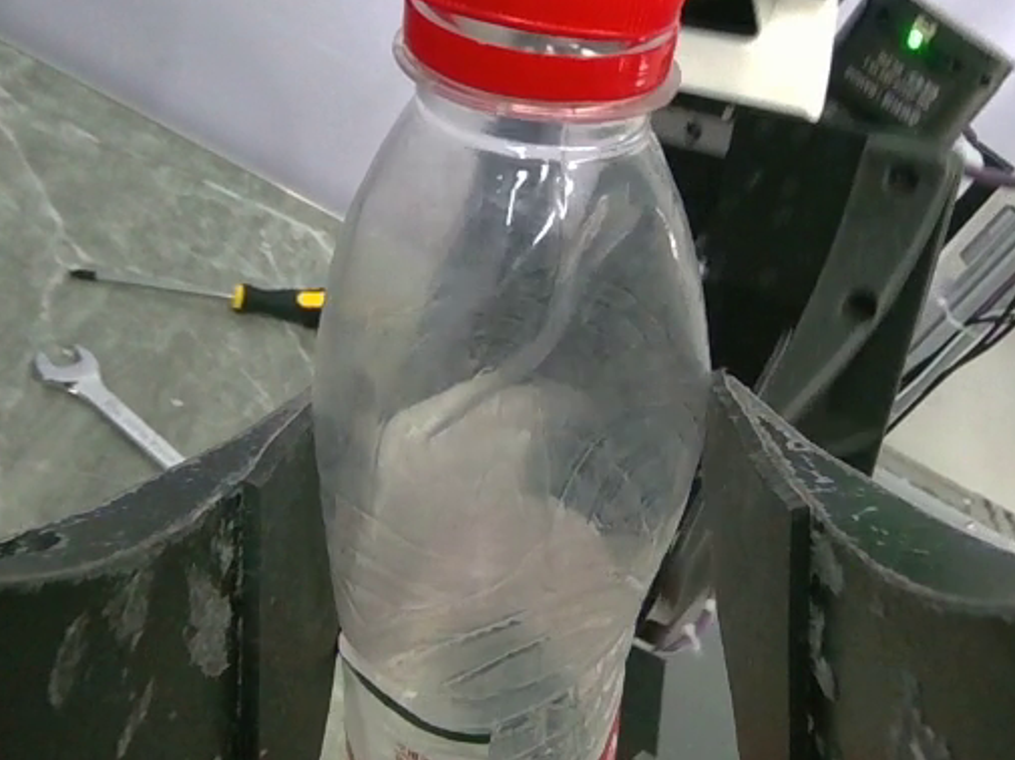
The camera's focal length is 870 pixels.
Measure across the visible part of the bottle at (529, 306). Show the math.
Physical size ≈ 5.2 cm
Edge pixels: (326, 306), (702, 306)
Size in the image = 702 − 326 = 376 px
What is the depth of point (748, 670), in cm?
10.4
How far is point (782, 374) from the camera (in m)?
0.20
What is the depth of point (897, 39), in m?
0.28
